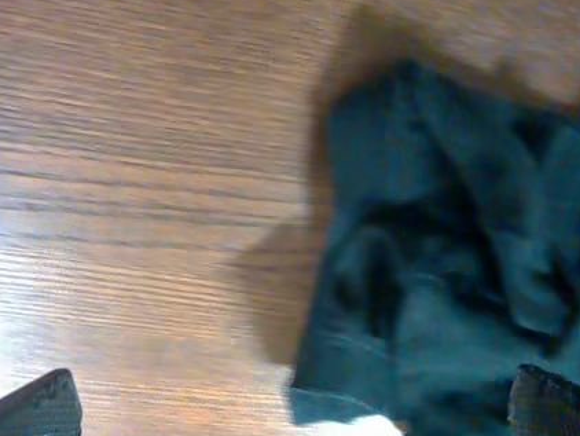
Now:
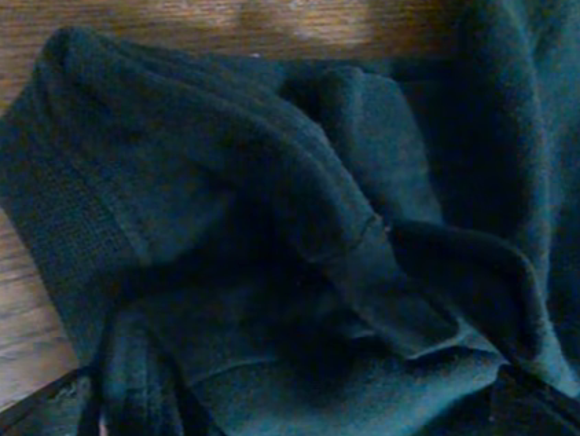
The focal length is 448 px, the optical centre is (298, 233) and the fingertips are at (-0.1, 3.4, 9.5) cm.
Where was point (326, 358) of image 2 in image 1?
[466, 299]
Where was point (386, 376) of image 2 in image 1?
[499, 328]
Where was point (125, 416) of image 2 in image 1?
[341, 287]
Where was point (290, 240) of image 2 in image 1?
[481, 219]
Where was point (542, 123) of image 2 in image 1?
out of view
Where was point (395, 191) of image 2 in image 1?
[558, 215]
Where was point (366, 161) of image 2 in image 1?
[545, 187]
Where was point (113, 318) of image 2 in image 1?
[361, 226]
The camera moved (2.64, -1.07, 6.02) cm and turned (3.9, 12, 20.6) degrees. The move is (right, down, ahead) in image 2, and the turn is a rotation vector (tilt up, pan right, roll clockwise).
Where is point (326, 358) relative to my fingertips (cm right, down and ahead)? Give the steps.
Same point in image 1: (466, 299)
Lens distortion: small
Corrected for the turn = (466, 299) rotated by (-3.9, -12, -20.6) degrees = (385, 281)
Disparity in y = 281 - 358 = -77 px
Pixels from centre = 281 - 233 = 48 px
Depth = (focal length × move down - pixels from centre × move ahead) / disparity = (448 × (-1.07) - 48 × 6.02) / (-77) = (-479.36 - 288.96) / (-77) = -768.32 / (-77) = 10.0 cm
Right of the camera = (x - centre x) × depth / focal length = (326 - 298) × 10.0 / 448 = 0.6 cm
Down from the camera = (y - centre y) × depth / focal length = (358 - 233) × 10.0 / 448 = 2.8 cm
Offset = (right, down, depth) - fingertips = (0.6, 2.8, 10.0) - (-0.1, 3.4, 9.5) = (0.7, -0.6, 0.5) cm
Is that point where the fingertips would close? maybe
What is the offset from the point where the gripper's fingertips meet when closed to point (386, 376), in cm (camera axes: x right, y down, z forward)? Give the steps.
Same point in image 1: (499, 328)
Lens distortion: small
Corrected for the turn = (499, 328) rotated by (-3.9, -12, -20.6) degrees = (422, 295)
Disparity in y = 295 - 376 = -81 px
Pixels from centre = 295 - 233 = 62 px
Depth = (focal length × move down - pixels from centre × move ahead) / disparity = (448 × (-1.07) - 62 × 6.02) / (-81) = (-479.36 - 373.24) / (-81) = -852.6 / (-81) = 10.5 cm
Right of the camera = (x - centre x) × depth / focal length = (386 - 298) × 10.5 / 448 = 2.1 cm
Down from the camera = (y - centre y) × depth / focal length = (376 - 233) × 10.5 / 448 = 3.4 cm
Offset = (right, down, depth) - fingertips = (2.1, 3.4, 10.5) - (-0.1, 3.4, 9.5) = (2.2, 0.0, 1.0) cm
Is that point where the fingertips would close? maybe
